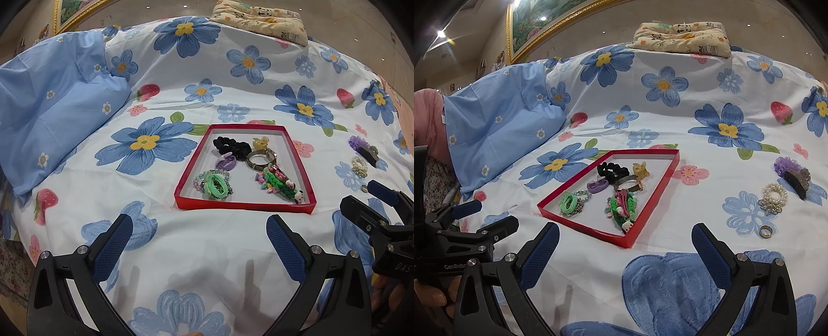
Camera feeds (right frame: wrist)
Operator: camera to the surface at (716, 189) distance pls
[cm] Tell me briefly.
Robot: Around 26.1 cm.
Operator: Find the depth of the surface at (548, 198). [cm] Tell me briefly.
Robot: Maybe 31.0 cm.
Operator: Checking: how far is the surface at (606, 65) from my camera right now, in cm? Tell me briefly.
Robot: 56.6 cm from the camera.
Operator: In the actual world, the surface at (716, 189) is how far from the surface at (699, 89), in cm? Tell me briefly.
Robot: Approximately 44.0 cm.
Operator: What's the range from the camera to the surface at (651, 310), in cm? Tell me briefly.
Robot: That's 10.8 cm.
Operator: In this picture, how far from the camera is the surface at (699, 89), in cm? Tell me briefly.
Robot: Somewhere near 49.2 cm.
